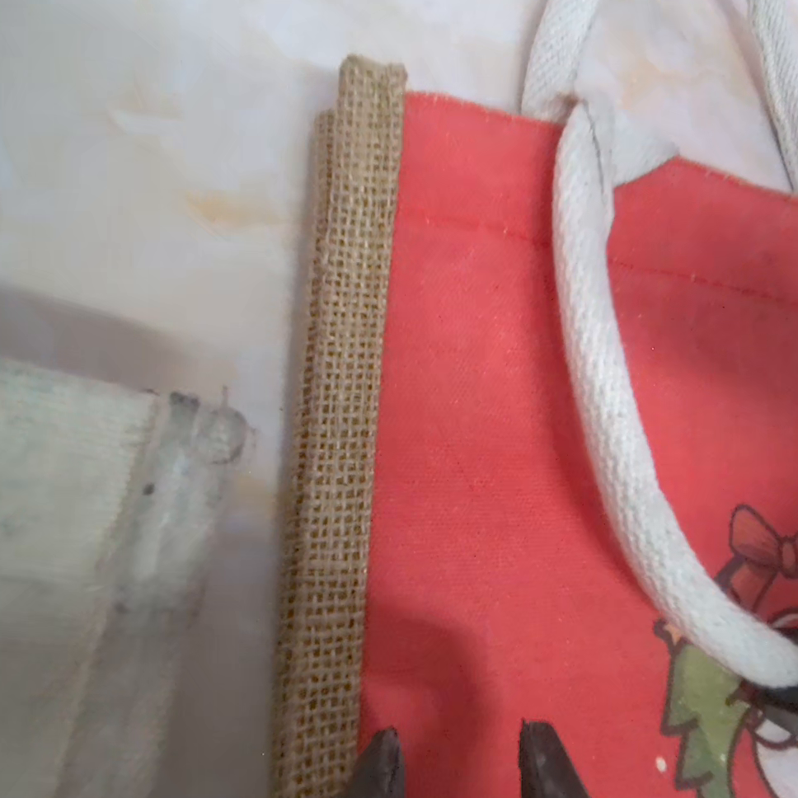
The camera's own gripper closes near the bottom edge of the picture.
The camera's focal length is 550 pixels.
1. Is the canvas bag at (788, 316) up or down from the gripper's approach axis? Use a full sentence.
For pointing at the canvas bag at (788, 316), the required vertical shift in the gripper's own frame is up.
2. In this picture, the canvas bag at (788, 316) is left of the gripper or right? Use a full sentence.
Aligning the TCP with the canvas bag at (788, 316) requires a shift to the right.
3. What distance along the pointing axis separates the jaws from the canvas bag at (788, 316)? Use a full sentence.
The remaining forward travel before the fingers are even with the canvas bag at (788, 316) is 3.9 in.
